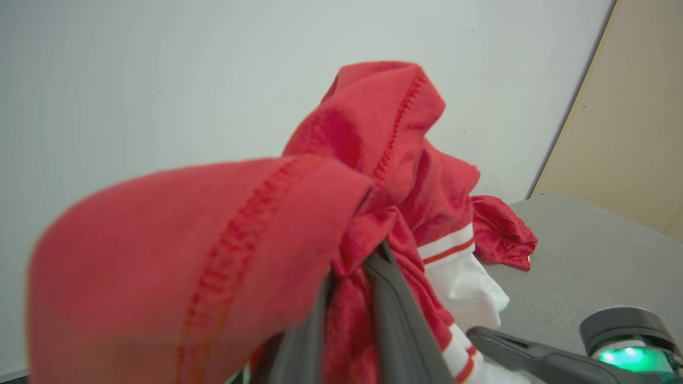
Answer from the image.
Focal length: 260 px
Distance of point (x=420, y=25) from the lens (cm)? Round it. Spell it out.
sixty-seven centimetres
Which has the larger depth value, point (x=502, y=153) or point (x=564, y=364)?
point (x=502, y=153)
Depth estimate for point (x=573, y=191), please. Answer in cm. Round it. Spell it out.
one hundred twenty-three centimetres
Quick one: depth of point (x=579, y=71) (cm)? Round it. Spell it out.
one hundred twenty-six centimetres
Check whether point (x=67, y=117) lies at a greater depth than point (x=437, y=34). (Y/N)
N
